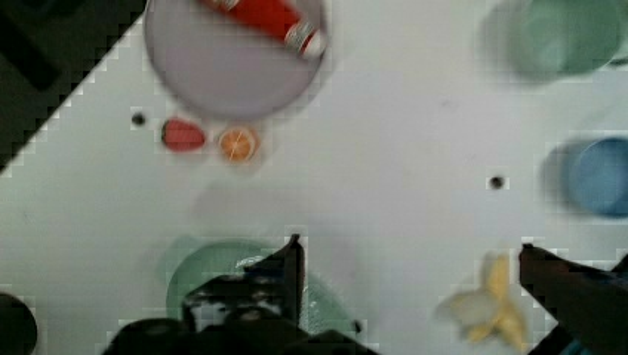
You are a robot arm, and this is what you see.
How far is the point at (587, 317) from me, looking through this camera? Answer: 13 cm
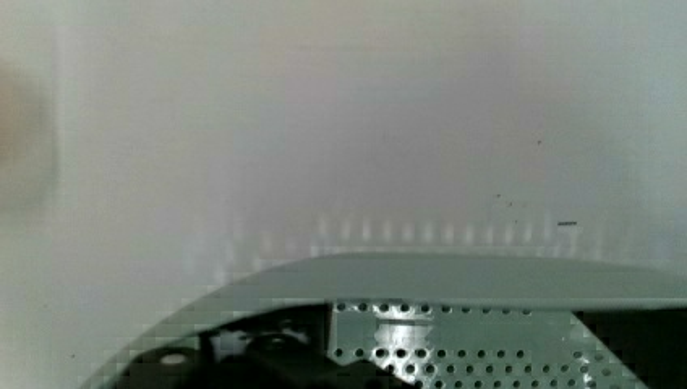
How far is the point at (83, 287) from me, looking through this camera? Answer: 19 cm
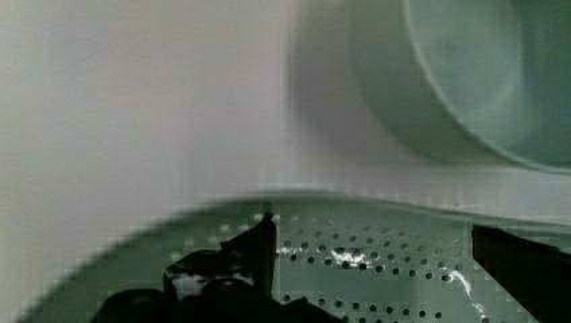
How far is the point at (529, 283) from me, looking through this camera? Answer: 14 cm
